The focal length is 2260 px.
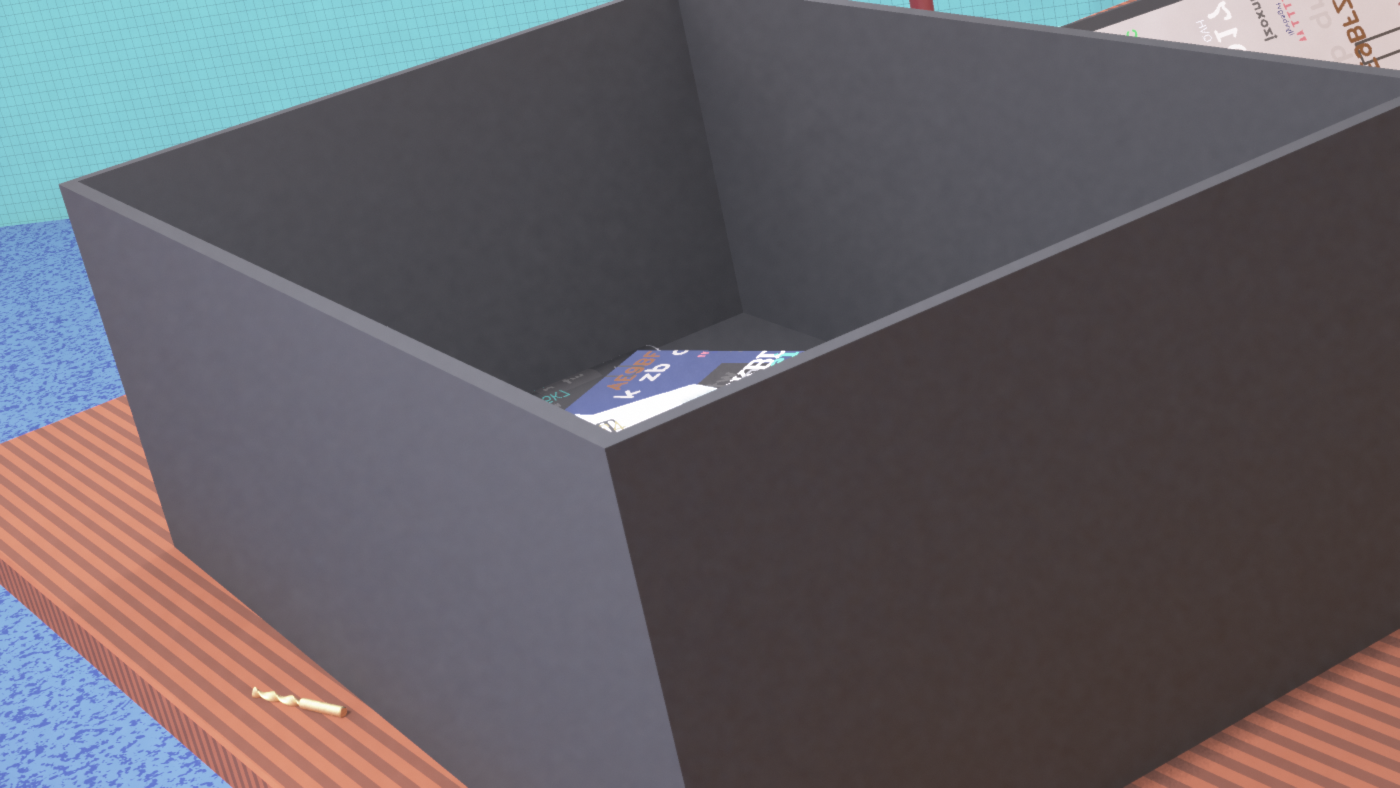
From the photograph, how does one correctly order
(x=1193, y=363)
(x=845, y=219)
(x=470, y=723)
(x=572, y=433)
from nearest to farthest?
(x=572, y=433) → (x=1193, y=363) → (x=470, y=723) → (x=845, y=219)

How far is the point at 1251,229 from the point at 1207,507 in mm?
108

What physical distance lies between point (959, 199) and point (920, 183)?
1.32 inches

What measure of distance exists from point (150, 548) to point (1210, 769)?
0.667 meters

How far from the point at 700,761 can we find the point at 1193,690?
0.748ft

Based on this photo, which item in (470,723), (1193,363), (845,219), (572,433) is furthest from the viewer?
(845,219)

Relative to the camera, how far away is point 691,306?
1434mm

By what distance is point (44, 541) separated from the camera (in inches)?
52.87

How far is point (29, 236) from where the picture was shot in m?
4.641

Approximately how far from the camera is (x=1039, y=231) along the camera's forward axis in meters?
1.153

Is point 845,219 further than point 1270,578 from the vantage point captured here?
Yes

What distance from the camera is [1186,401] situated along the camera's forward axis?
0.851 m

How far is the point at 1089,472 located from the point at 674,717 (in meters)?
0.187

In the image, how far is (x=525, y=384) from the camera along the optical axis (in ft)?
4.538

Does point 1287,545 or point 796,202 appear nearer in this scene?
point 1287,545

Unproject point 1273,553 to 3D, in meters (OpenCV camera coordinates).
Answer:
(0.227, 0.063, 0.895)

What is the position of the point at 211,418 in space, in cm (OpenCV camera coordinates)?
(-24.2, 1.2, 112.0)

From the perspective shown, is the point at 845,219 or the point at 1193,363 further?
the point at 845,219

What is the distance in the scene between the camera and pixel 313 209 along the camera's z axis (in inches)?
50.61

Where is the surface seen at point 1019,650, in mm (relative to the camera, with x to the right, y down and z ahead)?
(118, 94, 834)

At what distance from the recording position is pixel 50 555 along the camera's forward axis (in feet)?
4.333

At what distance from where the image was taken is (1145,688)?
34.39 inches

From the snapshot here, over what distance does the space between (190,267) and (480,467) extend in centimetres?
29.2
